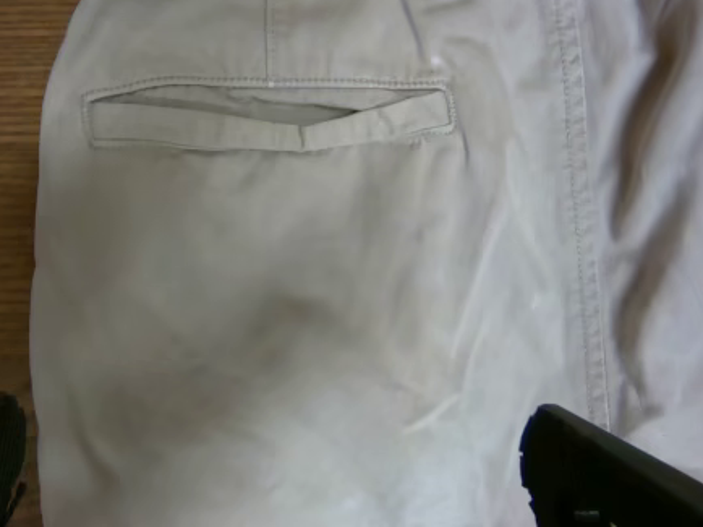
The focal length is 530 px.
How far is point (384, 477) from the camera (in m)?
0.250
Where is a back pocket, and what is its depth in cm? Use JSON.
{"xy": [234, 114], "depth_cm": 22.4}
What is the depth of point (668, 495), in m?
0.063
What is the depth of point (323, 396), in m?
0.242
